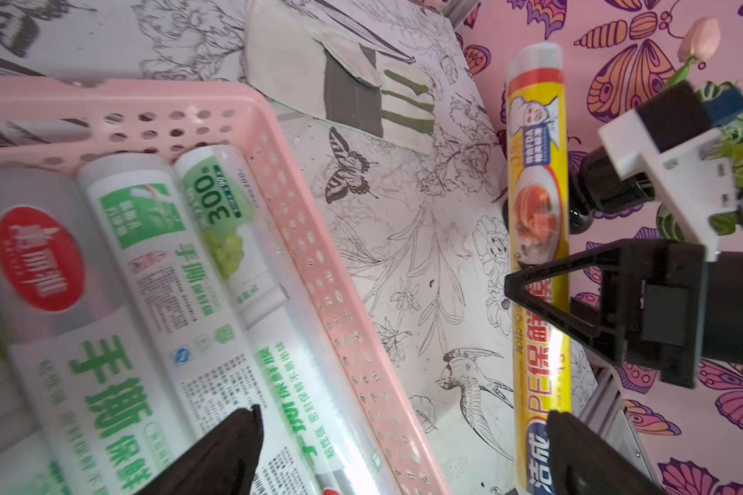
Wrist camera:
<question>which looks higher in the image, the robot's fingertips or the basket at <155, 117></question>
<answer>the basket at <155, 117></answer>
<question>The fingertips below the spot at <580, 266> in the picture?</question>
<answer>yes</answer>
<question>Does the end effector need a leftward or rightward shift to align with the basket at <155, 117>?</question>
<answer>left</answer>
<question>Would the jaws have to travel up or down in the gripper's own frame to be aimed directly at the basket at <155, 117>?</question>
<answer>up</answer>
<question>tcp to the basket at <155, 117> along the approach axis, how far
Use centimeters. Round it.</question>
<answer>13</answer>
